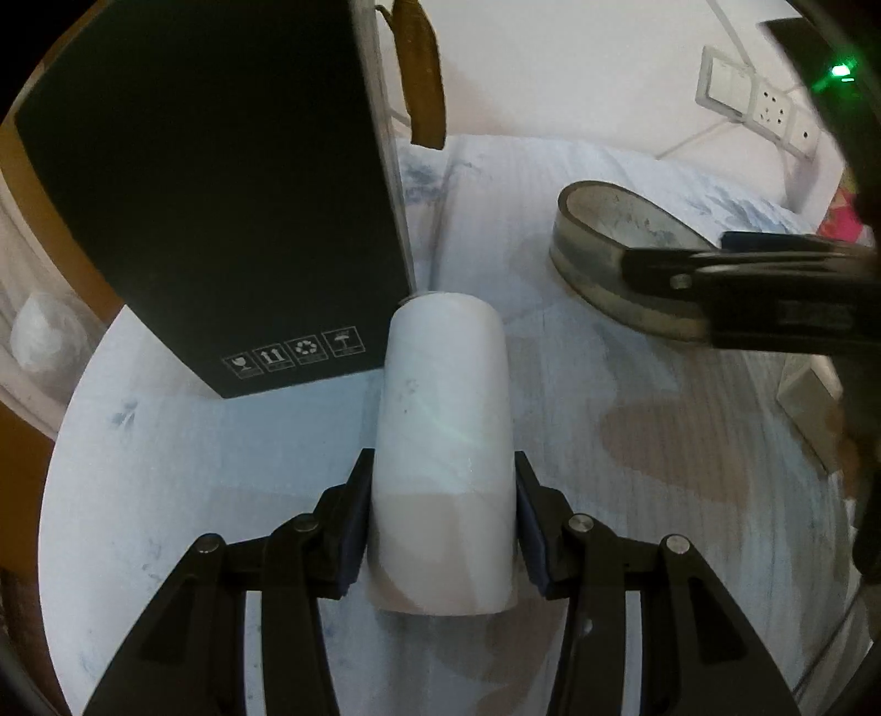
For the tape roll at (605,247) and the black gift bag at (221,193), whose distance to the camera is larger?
The tape roll.

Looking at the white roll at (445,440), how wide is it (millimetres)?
39 millimetres.

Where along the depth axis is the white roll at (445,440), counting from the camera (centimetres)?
8.8 centimetres.

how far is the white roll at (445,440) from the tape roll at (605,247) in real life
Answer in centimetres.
11.5 centimetres.

